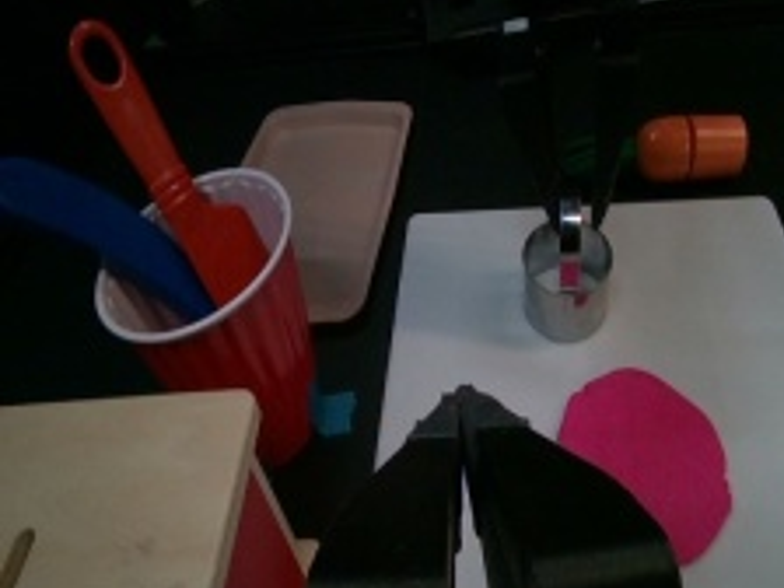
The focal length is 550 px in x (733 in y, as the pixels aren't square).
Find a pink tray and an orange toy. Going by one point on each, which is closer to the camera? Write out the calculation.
Pink tray: at (334, 176), depth ≈ 45.1 cm
Orange toy: at (698, 148), depth ≈ 36.7 cm
Depths: 36.7 < 45.1
Closer: orange toy
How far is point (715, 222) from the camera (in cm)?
36.6
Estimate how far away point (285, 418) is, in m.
0.29
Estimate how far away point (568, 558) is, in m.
0.07
